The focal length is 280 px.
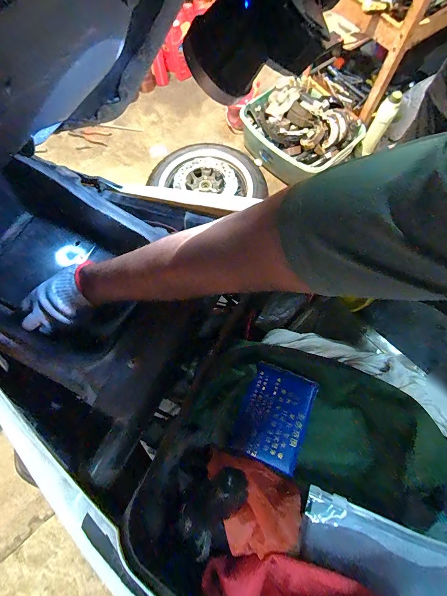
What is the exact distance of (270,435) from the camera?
0.31 metres

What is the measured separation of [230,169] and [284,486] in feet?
3.52

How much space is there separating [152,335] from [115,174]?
1.18 meters

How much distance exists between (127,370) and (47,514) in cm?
89.8

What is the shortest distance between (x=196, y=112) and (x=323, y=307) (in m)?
1.38

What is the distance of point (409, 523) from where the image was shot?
249 millimetres

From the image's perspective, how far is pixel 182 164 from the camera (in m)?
1.11

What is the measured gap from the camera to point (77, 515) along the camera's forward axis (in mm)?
275

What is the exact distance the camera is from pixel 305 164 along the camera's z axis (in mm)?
1098

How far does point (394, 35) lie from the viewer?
0.87 metres

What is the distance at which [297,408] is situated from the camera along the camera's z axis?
314mm

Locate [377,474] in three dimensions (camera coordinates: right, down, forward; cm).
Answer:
(15.5, 17.8, 28.3)

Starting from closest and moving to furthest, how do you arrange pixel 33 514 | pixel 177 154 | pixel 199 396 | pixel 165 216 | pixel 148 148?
1. pixel 199 396
2. pixel 165 216
3. pixel 33 514
4. pixel 177 154
5. pixel 148 148

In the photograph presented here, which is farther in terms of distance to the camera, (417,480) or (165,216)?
(165,216)

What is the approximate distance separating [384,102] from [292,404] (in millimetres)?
1252

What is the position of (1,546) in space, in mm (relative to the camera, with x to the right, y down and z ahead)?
(-689, 772, 870)

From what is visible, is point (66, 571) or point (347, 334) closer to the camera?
point (347, 334)

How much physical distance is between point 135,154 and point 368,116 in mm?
999

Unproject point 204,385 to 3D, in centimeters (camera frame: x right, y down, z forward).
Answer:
(-2.4, 10.6, 34.2)

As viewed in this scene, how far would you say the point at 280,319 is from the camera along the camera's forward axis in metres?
0.40

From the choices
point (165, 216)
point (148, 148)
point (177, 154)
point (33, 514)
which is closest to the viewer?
point (165, 216)

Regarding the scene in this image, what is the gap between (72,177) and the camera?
42.2 cm

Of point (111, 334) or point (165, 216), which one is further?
point (165, 216)
